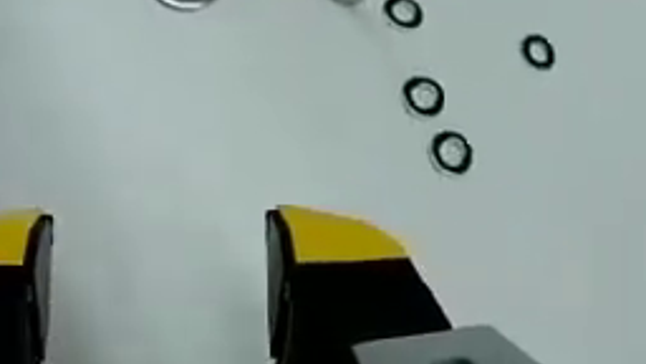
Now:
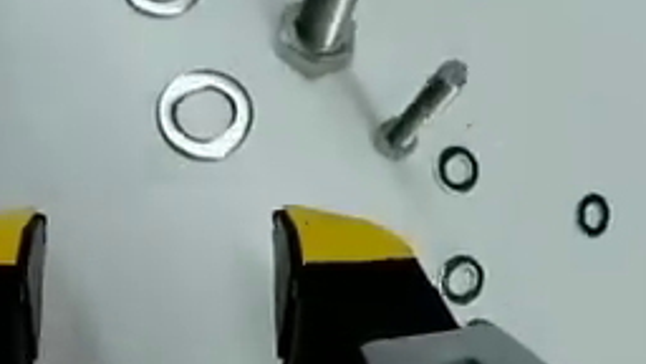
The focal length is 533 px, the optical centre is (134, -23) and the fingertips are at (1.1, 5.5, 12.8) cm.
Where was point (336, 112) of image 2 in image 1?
out of view
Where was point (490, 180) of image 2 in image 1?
[435, 23]
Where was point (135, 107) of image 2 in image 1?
out of view
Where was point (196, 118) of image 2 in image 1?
out of view
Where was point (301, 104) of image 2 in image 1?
out of view
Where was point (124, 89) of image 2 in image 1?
out of view
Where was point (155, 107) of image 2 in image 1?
out of view
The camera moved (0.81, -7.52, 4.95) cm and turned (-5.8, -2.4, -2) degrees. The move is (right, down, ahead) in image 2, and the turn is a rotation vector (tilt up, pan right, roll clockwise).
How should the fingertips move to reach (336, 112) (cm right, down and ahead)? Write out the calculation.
Same point in image 1: out of view, so can't triangulate
Estimated depth ≈ 19.0 cm
Right of the camera ≈ 7.8 cm
Down from the camera ≈ 5.2 cm
From the fingertips = (right, down, depth) - fingertips = (7.8, 5.2, 19.0) - (1.1, 5.5, 12.8) = (6.7, -0.3, 6.2) cm
Would the fingertips close on that exact spot? no
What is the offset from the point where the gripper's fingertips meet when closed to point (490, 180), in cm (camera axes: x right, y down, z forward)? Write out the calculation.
Same point in image 1: (435, 23)
Lens distortion: too large to triangulate
Estimated depth ≈ 16.2 cm
Right of the camera ≈ 13.8 cm
Down from the camera ≈ 7.9 cm
From the fingertips = (right, down, depth) - fingertips = (13.8, 7.9, 16.2) - (1.1, 5.5, 12.8) = (12.7, 2.4, 3.4) cm
Would the fingertips close on that exact spot? no
